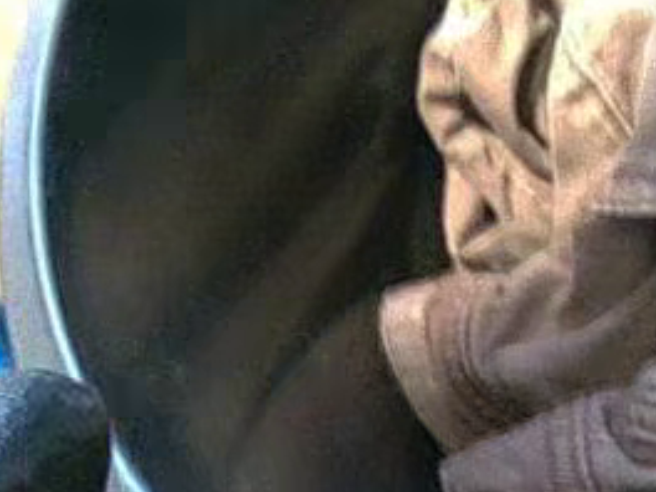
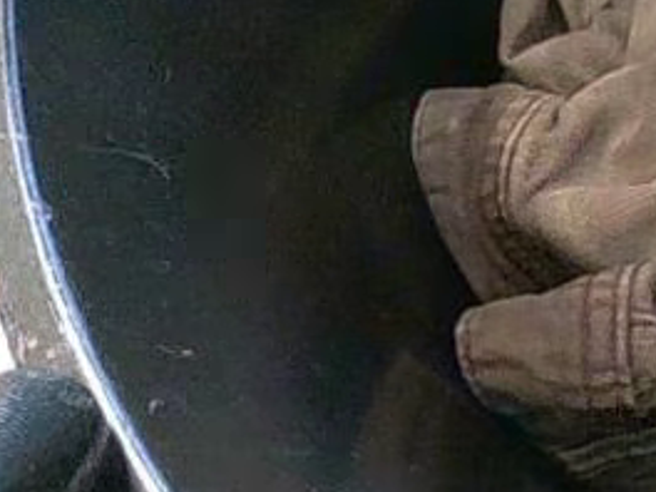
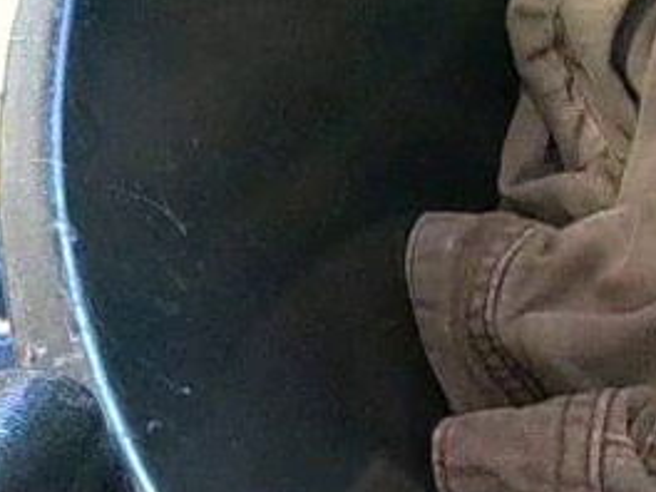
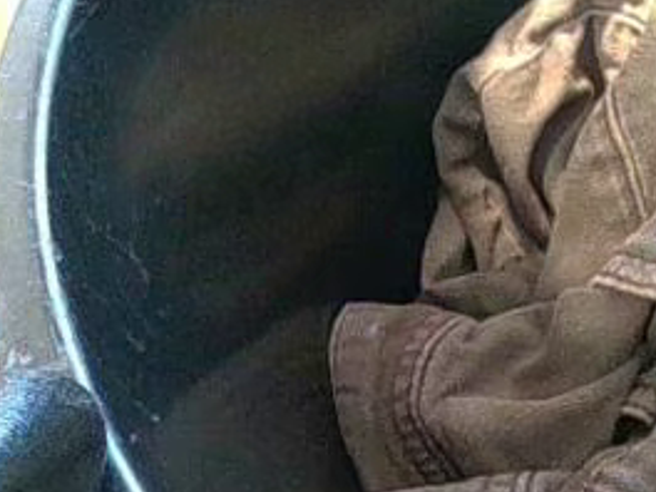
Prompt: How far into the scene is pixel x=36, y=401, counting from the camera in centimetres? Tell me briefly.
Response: Somewhere near 9.1cm.

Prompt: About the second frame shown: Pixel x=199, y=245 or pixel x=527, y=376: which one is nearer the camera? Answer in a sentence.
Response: Pixel x=199, y=245 is closest.

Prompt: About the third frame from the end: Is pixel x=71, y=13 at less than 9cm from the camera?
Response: No

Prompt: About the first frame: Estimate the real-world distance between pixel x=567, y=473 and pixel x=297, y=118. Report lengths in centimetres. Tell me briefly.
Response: approx 12.3cm

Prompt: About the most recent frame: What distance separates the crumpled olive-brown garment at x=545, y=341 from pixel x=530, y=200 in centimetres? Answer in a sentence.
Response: It's about 5.2cm.

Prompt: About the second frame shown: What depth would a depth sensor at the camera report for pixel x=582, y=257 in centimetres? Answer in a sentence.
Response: It's about 22.0cm away.

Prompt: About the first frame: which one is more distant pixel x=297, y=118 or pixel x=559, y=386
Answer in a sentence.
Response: That would be pixel x=297, y=118.

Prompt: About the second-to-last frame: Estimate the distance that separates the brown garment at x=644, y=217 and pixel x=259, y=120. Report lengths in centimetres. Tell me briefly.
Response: 8.2cm

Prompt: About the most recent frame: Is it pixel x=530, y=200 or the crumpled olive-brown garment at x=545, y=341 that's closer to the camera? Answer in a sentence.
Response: The crumpled olive-brown garment at x=545, y=341 is closest.

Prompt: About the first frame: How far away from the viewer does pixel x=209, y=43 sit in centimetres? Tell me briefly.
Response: About 24.9cm.

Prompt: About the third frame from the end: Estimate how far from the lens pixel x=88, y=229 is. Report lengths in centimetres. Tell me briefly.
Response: Estimated at 13.6cm.

